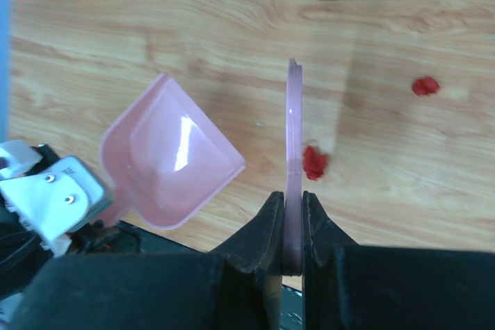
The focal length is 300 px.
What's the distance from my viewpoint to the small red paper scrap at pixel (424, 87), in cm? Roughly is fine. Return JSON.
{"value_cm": 32}
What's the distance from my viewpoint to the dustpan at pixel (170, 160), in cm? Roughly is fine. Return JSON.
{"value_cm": 34}
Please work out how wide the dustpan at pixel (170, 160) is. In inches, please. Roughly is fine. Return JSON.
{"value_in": 6}
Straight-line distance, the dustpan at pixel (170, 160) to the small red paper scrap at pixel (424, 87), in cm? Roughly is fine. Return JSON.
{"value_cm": 29}
